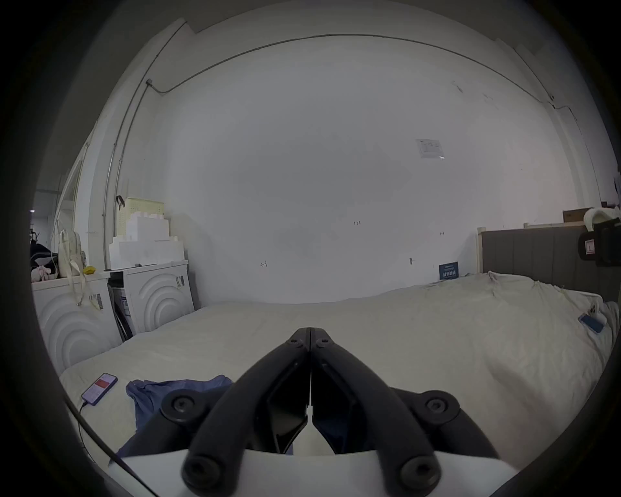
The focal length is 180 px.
**Taking the surface at (398, 293) as the reference, how far behind it is the surface at (291, 215) in depth in cm? Tell me briefly.**
Roughly 18.3 cm farther from the camera.

**Taking the surface at (388, 357) as the reference, how far behind it is the surface at (185, 200) in depth in cm? Tell me briefly.**
Roughly 84.8 cm farther from the camera.

**Taking the surface at (460, 344) as the reference, how far behind it is the surface at (281, 200) in depth in cm? Tell me briefly.**
Roughly 80.9 cm farther from the camera.

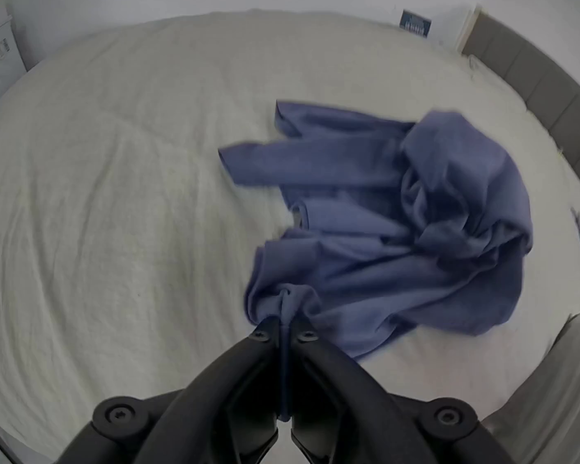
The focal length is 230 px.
**Taking the surface at (406, 372) as the reference, how far behind it is the surface at (461, 97) in depth in cm? Tell me briefly.**
Roughly 24.4 cm farther from the camera.

